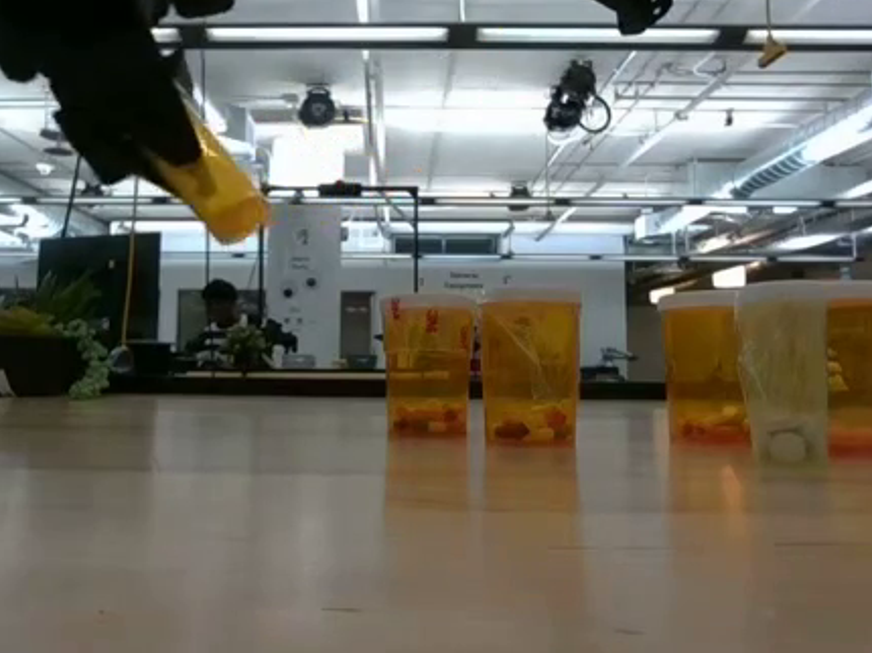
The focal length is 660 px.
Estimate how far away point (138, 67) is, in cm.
22.1
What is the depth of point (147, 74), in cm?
22.1
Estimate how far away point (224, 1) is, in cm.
31.0
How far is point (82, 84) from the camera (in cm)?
21.6
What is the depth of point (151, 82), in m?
0.22
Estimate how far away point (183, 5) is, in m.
0.30
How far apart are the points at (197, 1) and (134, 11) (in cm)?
9.3
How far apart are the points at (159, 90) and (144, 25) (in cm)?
2.3
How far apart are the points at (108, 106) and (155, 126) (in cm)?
1.6
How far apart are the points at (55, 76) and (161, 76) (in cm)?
3.5
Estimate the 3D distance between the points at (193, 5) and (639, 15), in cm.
26.2
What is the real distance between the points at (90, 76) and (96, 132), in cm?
4.7
